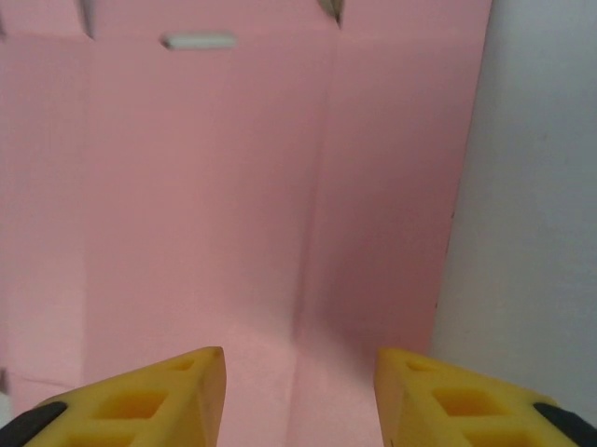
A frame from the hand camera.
**Question:** what's the real distance the spot at (567, 149) to the spot at (67, 34)
**Answer:** around 16.9 cm

**Question:** Quick check: how far is the spot at (303, 315) from the spot at (281, 215)?
**Answer:** around 3.2 cm

**Question:** Along the viewing direction, how far away is the spot at (567, 149)?
**Answer:** around 8.1 cm

